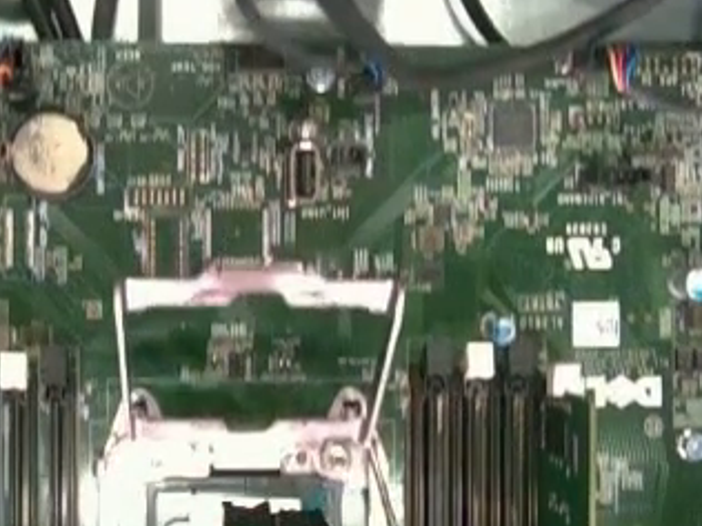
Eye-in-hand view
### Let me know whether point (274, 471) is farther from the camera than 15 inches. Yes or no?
No.

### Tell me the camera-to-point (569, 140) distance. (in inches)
9.8

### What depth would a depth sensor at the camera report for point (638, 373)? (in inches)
10.0

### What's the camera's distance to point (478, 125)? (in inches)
9.6

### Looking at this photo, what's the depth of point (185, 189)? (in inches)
9.1

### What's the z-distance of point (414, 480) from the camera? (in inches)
9.5

